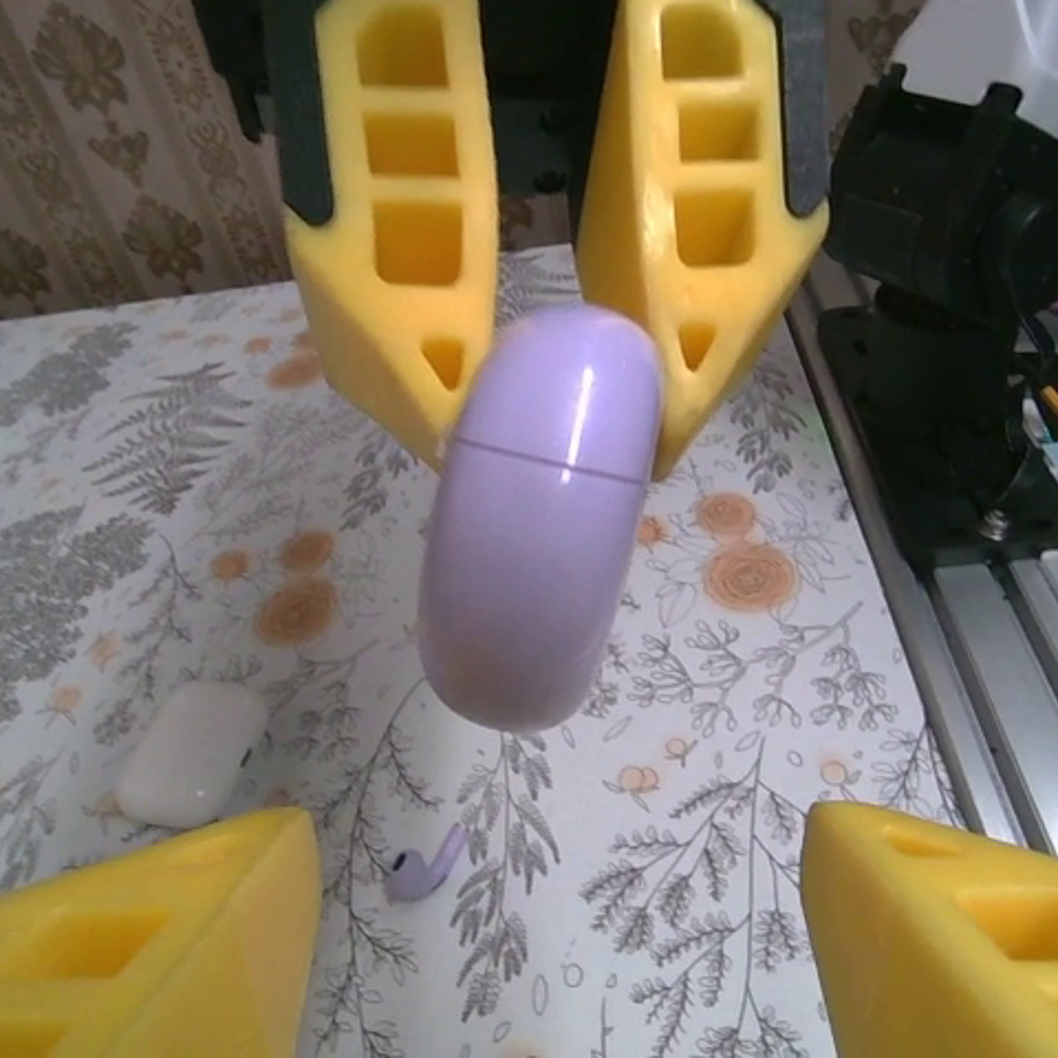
Test: the white pod width greater than 10 centimeters?
(A) Yes (B) No
B

